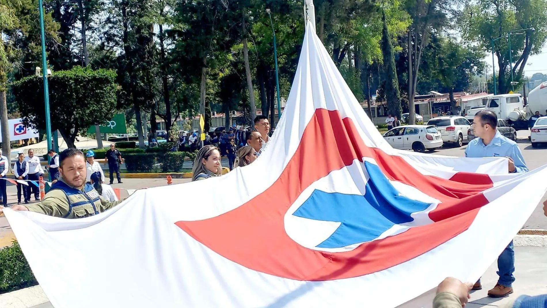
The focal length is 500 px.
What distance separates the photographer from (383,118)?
69500 millimetres

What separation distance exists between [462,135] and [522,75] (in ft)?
119

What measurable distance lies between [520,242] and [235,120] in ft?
241

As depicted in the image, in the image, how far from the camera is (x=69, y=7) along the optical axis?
37.3 metres

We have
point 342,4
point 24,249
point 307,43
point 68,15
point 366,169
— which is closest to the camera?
point 24,249

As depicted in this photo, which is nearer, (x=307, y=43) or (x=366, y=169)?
(x=366, y=169)

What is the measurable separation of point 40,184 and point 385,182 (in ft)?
48.5

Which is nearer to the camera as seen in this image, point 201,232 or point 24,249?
point 24,249

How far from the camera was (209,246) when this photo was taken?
13.6 feet

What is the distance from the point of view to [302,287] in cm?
397

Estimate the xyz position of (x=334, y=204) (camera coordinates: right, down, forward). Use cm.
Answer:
(64, 53, 522)

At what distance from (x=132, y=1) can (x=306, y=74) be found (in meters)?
33.8

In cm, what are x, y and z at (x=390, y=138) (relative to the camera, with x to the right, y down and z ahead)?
(616, -79, 2636)

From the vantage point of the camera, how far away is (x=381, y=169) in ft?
18.9

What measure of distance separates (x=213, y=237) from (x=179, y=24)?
1278 inches

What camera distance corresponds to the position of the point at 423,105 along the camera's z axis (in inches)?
3007

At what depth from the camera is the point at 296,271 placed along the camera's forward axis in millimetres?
4125

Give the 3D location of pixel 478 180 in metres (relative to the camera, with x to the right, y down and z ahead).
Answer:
(2.28, 0.29, 5.59)

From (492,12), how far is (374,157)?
5575 cm

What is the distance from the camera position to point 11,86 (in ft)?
95.8

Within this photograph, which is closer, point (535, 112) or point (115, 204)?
point (115, 204)

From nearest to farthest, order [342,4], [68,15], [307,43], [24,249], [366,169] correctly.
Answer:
[24,249] < [366,169] < [307,43] < [342,4] < [68,15]

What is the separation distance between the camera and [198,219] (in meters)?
4.43
